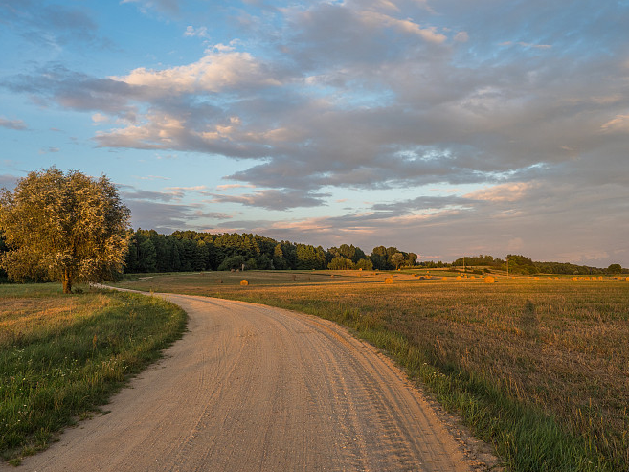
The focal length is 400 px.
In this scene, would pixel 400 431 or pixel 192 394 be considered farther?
pixel 192 394

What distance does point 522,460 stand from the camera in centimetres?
502

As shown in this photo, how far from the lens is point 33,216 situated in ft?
107

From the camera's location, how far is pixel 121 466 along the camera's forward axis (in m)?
5.02

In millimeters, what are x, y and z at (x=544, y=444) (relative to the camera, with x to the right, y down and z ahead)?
(3084, 2797, 5333)

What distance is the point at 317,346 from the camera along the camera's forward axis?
12.4 metres

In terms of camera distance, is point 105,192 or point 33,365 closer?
point 33,365

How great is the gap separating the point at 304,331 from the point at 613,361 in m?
9.80

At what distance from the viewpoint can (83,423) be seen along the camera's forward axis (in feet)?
21.8

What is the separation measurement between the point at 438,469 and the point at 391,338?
849 centimetres

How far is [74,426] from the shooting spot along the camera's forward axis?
6541mm

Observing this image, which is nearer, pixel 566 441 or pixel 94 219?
pixel 566 441

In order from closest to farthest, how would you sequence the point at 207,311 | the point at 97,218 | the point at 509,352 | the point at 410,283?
the point at 509,352 → the point at 207,311 → the point at 97,218 → the point at 410,283

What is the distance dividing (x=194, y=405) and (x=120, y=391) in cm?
218

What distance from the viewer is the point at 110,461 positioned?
5.16 metres

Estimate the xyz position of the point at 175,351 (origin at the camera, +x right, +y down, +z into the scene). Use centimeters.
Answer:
(-409, 343, 1223)

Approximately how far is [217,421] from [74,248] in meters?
32.7

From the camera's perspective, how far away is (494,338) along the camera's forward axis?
15.5 m

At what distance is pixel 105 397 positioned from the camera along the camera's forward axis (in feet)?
25.9

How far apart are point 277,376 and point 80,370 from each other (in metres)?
4.45

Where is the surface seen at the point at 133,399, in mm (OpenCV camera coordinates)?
(-3370, 3065, 7786)

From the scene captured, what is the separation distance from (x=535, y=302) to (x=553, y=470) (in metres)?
29.8

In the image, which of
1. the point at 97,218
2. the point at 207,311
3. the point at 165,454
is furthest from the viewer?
the point at 97,218
